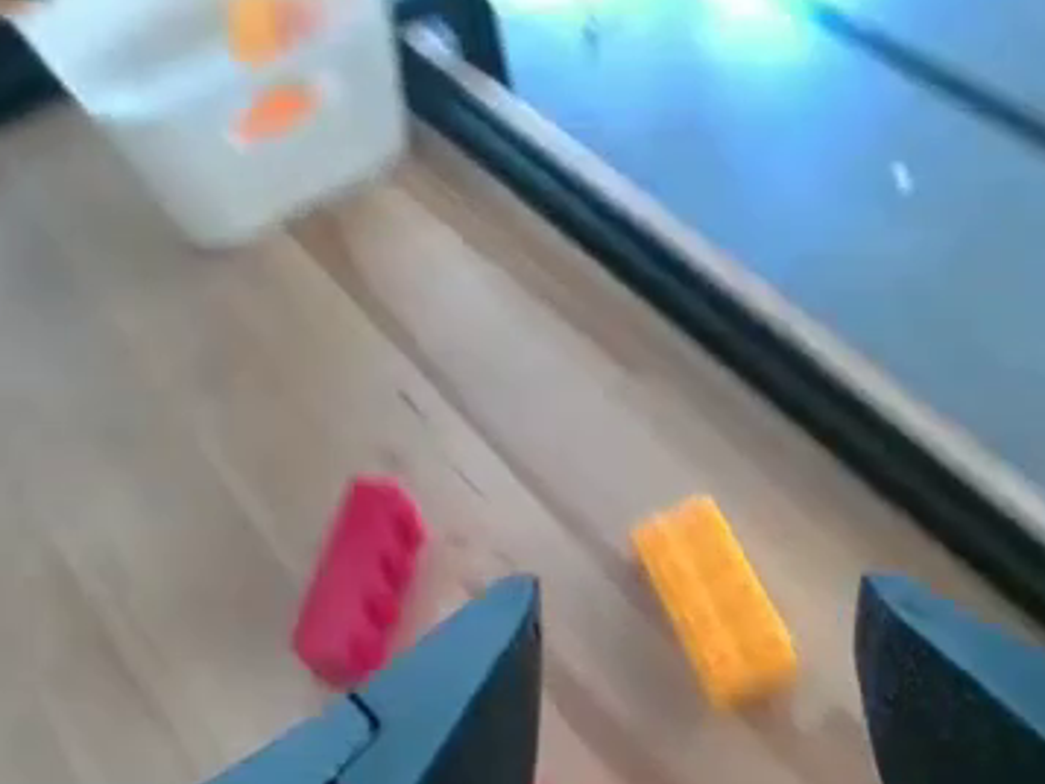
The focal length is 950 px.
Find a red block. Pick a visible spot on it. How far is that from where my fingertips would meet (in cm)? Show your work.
Where the fingertips would meet: at (712, 612), depth ≈ 10.9 cm
Red block: at (379, 533), depth ≈ 32.1 cm
Ahead = object depth − fingertip depth = 32.1 − 10.9 = 21.2 cm
Right of the fingertips ≈ -9.2 cm
Down from the fingertips ≈ 1.0 cm
Distance = √(ahead² + right² + down²) = √(21.2² + (-9.2)² + 1.0²) = 23.1 cm
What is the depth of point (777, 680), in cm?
31.2
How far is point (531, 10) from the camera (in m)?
2.02
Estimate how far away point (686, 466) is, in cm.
36.9
